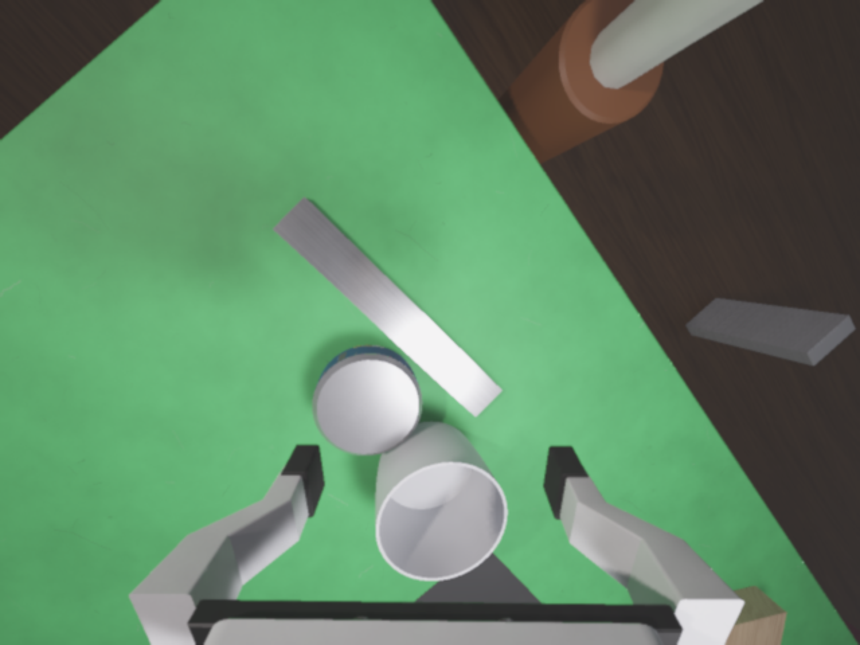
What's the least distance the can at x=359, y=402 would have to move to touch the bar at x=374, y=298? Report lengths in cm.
0.5 cm
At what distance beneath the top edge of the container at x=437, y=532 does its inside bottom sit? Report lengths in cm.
7.0 cm
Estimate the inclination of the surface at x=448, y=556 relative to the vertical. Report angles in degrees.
1°
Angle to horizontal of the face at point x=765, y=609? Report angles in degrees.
89°
